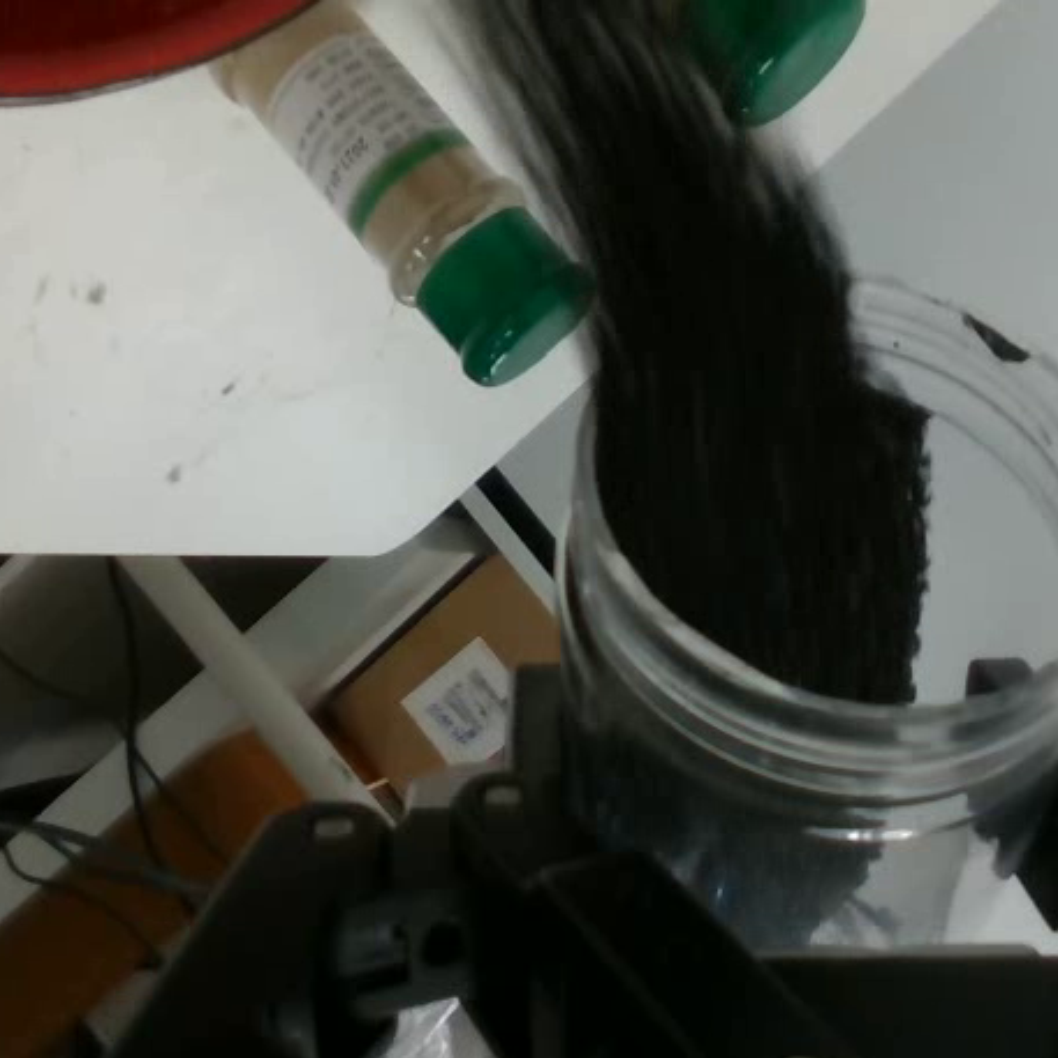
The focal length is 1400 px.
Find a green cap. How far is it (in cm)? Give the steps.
Position in the image: (501, 295)
Endpoints: (455, 244), (549, 349)
Size in pixels = √((549 − 455)² + (349 − 244)²) = 141 px
Actual size ≈ 3.3 cm
Depth = focal length × actual size / size in pixels = 1400 × 3.3 / 141 = 32.8 cm
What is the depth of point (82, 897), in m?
1.246
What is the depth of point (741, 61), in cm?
28.3
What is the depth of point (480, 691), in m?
1.220
